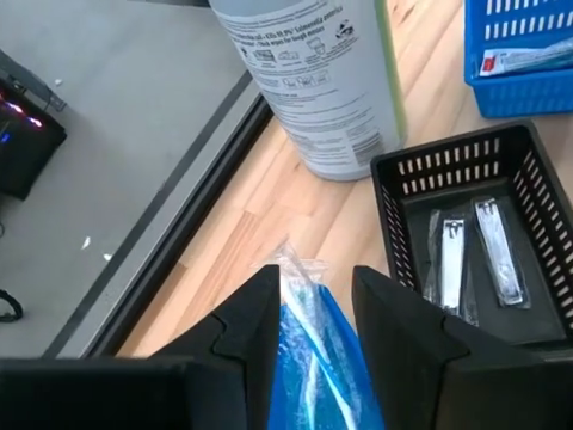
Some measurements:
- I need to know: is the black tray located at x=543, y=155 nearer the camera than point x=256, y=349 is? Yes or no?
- no
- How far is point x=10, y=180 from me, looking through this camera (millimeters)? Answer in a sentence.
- The estimated depth of point x=10, y=180 from the camera is 1993 mm.
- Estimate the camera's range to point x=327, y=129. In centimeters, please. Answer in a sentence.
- Along the camera's viewing axis, point x=327, y=129 is 29.4 cm out.
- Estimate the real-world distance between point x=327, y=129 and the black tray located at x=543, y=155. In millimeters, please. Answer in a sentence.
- The real-world distance between point x=327, y=129 and the black tray located at x=543, y=155 is approximately 145 mm.
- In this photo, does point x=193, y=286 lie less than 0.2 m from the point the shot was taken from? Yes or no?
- no
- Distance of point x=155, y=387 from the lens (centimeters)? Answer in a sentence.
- The z-distance from the camera to point x=155, y=387 is 3.4 cm.
